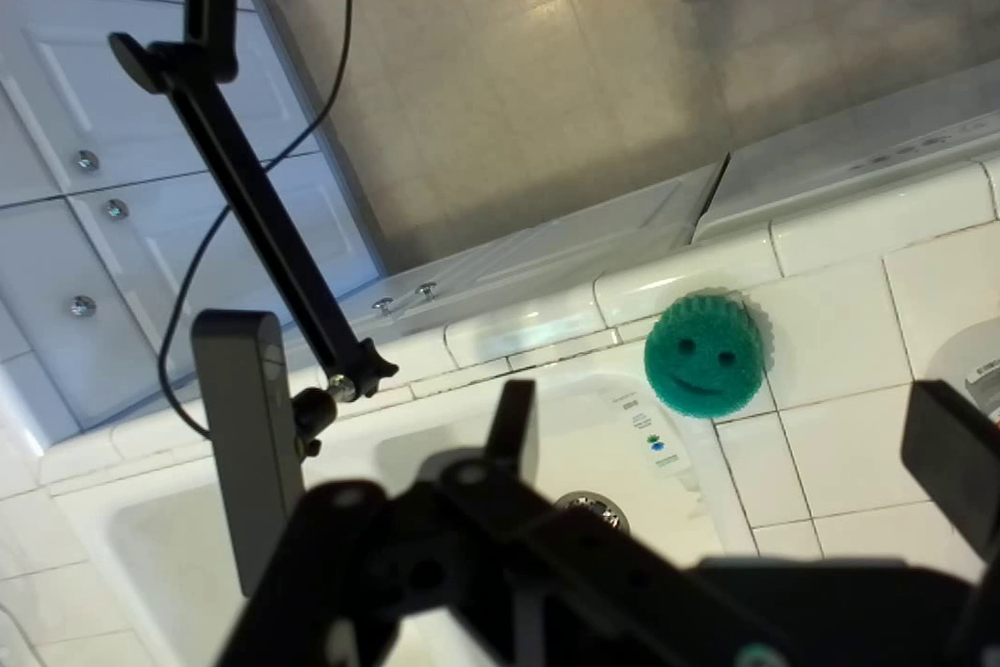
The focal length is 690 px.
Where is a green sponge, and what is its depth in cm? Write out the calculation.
Position in the image: (704, 366)
Endpoints: (704, 295), (704, 417)
Size in the image = 417 - 295 = 122 px
Real size: about 10.0 cm
Distance from the camera = focal length * real size / size in the image = 690 * 10.0 / 122 = 56.6 cm
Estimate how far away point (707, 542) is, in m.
0.89
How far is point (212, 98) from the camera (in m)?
0.42
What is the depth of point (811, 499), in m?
0.62
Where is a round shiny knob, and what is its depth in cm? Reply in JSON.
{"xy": [80, 305], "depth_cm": 93.0}
